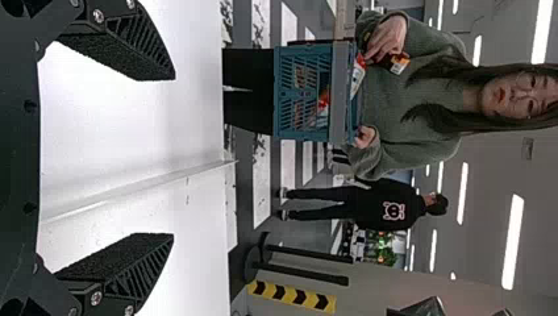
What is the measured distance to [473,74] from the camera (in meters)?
0.85

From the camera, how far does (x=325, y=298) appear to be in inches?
94.05

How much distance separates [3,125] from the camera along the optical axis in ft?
0.39

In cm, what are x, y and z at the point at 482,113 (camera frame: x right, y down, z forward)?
(62.1, -13.1, 86.4)

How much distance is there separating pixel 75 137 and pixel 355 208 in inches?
122.50

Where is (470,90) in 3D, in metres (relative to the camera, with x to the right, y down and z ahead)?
(0.578, -0.201, 0.856)

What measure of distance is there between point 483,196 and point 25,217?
5.64 m

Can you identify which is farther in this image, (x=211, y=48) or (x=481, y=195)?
(x=481, y=195)

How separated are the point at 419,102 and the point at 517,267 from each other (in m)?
3.67

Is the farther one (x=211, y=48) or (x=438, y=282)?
(x=438, y=282)

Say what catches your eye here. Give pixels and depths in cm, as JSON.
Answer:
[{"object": "grey-green sweater", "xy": [407, 92], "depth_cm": 89.4}]

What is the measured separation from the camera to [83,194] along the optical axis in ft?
1.20

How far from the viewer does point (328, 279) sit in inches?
91.14

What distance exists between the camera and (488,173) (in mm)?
4391

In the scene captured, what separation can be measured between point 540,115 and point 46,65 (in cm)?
109.1

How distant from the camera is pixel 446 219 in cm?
669.3

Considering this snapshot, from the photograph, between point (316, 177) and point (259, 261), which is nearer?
point (259, 261)

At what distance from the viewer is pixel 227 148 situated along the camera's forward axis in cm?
214.1
